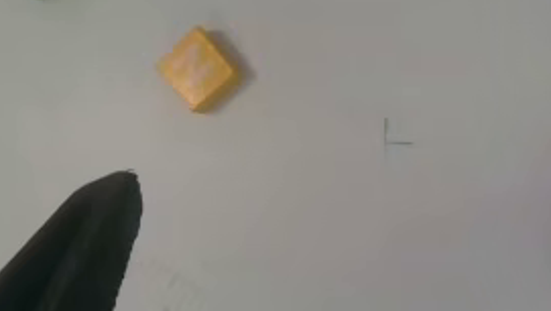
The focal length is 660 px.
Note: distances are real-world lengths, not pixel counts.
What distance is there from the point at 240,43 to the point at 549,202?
16.9 cm

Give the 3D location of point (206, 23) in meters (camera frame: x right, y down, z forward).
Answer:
(-0.033, -0.065, 0.343)

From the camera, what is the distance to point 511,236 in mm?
304

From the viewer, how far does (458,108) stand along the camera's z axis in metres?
0.312

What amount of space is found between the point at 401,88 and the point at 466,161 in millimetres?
47

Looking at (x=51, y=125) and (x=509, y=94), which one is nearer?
(x=509, y=94)

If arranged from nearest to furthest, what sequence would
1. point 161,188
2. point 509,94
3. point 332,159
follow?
point 509,94
point 332,159
point 161,188

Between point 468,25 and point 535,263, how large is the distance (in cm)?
11.7

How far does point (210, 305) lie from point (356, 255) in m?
0.082

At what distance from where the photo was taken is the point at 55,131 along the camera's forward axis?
1.192 feet

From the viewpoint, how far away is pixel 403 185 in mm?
318

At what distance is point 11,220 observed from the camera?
1.214ft

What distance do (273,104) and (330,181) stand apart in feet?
0.157

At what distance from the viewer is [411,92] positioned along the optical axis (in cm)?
31.7

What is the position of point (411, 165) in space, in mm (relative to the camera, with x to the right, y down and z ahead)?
(66, 5, 317)

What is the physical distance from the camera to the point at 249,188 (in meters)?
0.337

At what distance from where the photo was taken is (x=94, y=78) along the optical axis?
1.175 feet

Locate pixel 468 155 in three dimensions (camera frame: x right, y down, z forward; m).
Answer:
(0.092, 0.000, 0.310)

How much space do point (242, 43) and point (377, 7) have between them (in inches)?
2.69

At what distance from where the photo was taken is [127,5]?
0.354 m

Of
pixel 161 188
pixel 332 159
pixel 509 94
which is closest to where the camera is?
pixel 509 94

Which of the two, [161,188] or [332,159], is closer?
[332,159]
